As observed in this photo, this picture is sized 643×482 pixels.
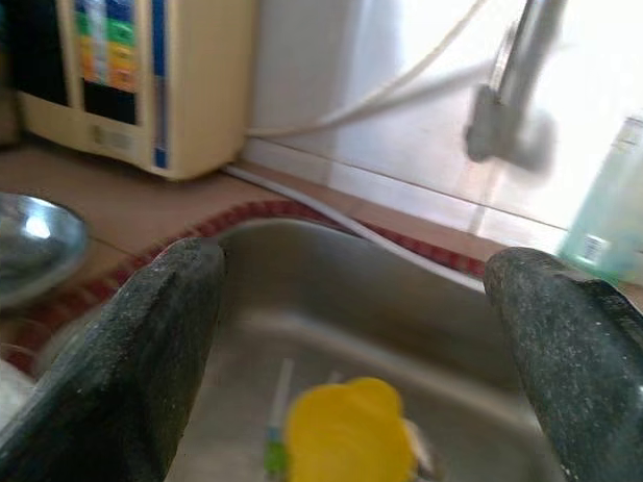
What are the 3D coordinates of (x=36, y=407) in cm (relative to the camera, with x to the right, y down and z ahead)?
(-3.6, 2.1, 5.3)

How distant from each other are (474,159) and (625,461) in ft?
1.193

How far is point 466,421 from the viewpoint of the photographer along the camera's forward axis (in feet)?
1.417

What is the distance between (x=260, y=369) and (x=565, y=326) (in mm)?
409

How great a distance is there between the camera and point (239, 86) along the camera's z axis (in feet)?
1.533

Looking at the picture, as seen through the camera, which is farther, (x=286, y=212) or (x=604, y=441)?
(x=286, y=212)

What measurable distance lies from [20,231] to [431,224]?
0.395m

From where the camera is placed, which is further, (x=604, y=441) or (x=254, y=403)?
(x=254, y=403)

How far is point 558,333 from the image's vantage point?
7.5 centimetres

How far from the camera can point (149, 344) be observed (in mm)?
62

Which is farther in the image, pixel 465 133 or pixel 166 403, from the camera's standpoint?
pixel 465 133

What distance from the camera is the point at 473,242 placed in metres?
0.467

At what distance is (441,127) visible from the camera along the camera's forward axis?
17.97 inches

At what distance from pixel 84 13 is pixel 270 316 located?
353mm

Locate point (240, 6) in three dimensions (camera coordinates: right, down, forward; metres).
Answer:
(-0.083, -0.240, 0.419)

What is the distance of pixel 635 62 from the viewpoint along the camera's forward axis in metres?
0.378

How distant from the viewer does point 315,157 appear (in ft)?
1.718

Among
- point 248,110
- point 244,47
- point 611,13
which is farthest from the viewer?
point 248,110

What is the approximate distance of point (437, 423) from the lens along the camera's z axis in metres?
0.426

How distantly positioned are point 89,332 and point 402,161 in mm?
456

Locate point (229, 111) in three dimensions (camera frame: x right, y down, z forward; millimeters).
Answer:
(-103, -144, 461)

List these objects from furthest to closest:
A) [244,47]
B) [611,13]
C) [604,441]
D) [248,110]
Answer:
1. [248,110]
2. [244,47]
3. [611,13]
4. [604,441]

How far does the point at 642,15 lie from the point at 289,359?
1.536 feet
